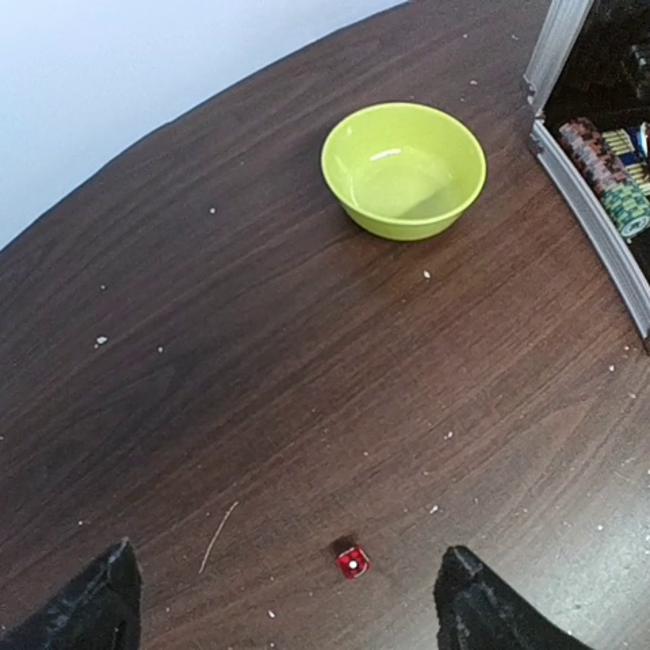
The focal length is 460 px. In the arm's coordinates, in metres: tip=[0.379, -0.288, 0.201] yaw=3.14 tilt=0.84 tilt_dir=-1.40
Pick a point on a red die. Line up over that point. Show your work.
Red die: pixel (354, 562)
Where the gripper would land: (341, 539)
Gap right in the picture ≈ 0.008 m
Gap up in the picture ≈ -0.014 m
Picture right, in the arm's axes = (cos(yaw), sin(yaw)) = (cos(3.14), sin(3.14)) = (-1.000, 0.002)
Picture up, in the arm's axes = (-sin(yaw), cos(yaw)) = (-0.002, -1.000)
Move = gap right × picture right + gap up × picture up = 0.008 × (-1.000, 0.002) + (-0.014) × (-0.002, -1.000) = (-0.008, 0.014) m
New position = tip + move = (0.379, -0.288) + (-0.008, 0.014) = (0.371, -0.274) m
Distance to move = √((-0.008)² + 0.014²) = 0.016 m
Lined up before moving (within 0.02 m)? 0.016 < 0.02, so yes
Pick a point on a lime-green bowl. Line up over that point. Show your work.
Lime-green bowl: pixel (404, 168)
Where the gripper would land: (341, 539)
Gap right in the picture ≈ 0.063 m
Gap up in the picture ≈ 0.264 m
Picture right, in the arm's axes = (cos(yaw), sin(yaw)) = (cos(3.14), sin(3.14)) = (-1.000, 0.002)
Picture up, in the arm's axes = (-sin(yaw), cos(yaw)) = (-0.002, -1.000)
Move = gap right × picture right + gap up × picture up = 0.063 × (-1.000, 0.002) + 0.264 × (-0.002, -1.000) = (-0.064, -0.264) m
New position = tip + move = (0.379, -0.288) + (-0.064, -0.264) = (0.315, -0.552) m
Distance to move = √((-0.064)² + (-0.264)²) = 0.272 m
Lined up before moving (within 0.02 m)? 0.272 ≥ 0.02, so no
